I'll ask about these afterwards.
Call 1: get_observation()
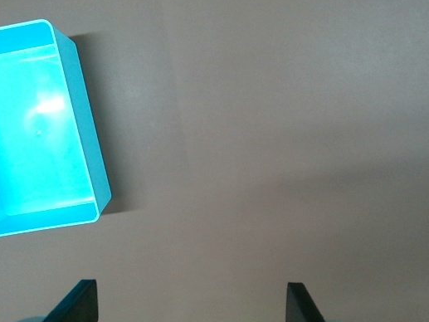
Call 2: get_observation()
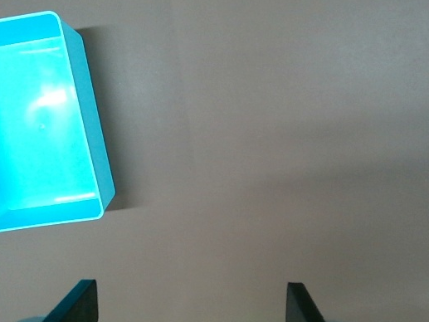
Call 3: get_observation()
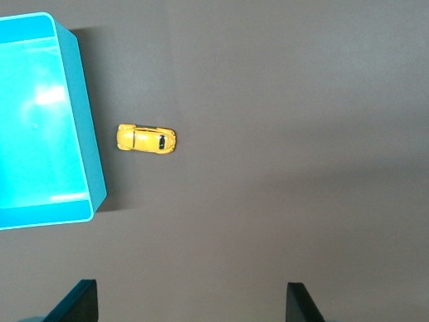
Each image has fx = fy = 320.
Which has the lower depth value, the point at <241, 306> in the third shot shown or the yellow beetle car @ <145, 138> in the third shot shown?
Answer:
the yellow beetle car @ <145, 138> in the third shot shown
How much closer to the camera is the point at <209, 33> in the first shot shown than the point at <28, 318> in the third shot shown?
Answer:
3.8 inches
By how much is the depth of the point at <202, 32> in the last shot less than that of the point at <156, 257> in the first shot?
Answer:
3.4 inches
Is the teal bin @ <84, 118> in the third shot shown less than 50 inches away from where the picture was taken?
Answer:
yes
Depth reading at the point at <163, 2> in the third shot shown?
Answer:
about 21.9 inches
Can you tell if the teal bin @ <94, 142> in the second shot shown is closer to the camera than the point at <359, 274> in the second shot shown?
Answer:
yes
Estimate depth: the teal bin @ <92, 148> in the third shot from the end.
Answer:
about 22.9 inches
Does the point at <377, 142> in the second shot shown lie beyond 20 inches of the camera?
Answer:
yes
